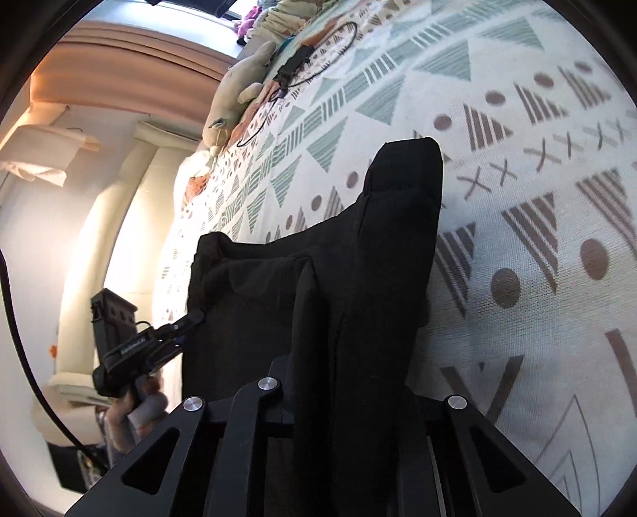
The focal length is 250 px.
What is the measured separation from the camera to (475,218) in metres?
0.107

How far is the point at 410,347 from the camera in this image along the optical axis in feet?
0.259

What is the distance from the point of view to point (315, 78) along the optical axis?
0.326 meters

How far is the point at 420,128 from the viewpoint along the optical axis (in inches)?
5.83

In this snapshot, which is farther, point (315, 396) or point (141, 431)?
point (141, 431)

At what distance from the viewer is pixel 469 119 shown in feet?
0.390

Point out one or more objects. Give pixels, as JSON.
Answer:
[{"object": "plush toy", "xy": [235, 95]}]

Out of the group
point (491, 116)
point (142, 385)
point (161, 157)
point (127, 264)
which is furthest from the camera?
point (161, 157)

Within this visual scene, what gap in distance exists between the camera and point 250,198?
0.325 metres

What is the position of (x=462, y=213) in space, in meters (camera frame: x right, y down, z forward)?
(0.075, -0.032, 0.113)

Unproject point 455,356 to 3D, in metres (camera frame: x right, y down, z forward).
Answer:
(0.063, 0.039, 0.098)

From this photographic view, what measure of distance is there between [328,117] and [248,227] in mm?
169

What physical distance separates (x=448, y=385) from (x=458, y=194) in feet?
0.330

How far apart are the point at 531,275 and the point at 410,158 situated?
0.077 m

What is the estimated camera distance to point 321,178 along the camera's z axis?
21.8cm

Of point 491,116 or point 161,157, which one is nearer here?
point 491,116

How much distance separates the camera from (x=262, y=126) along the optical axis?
1.383 feet

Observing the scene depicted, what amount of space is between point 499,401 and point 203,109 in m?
1.788
